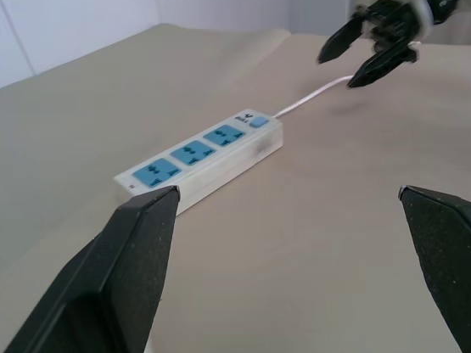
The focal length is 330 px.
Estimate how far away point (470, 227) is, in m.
0.07
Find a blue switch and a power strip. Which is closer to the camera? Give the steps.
Blue switch: at (260, 120), depth: about 37.6 cm
Power strip: at (207, 160), depth: about 32.7 cm
Comparison: 32.7 < 37.6
Closer to the camera: power strip
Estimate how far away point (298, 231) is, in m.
0.29
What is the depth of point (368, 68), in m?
0.39
